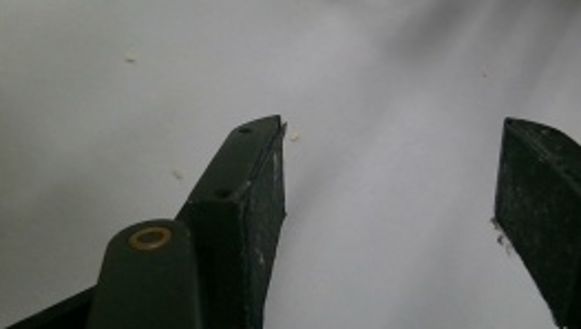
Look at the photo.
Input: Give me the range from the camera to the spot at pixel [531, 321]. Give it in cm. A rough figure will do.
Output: About 16 cm
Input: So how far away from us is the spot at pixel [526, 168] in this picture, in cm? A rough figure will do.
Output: About 9 cm
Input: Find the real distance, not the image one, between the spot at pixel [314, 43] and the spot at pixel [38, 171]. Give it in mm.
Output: About 98 mm
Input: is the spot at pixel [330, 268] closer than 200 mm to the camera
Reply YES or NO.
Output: YES
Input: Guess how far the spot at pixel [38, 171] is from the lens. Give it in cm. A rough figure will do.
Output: About 14 cm
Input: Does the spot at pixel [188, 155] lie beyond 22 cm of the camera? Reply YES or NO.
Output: NO
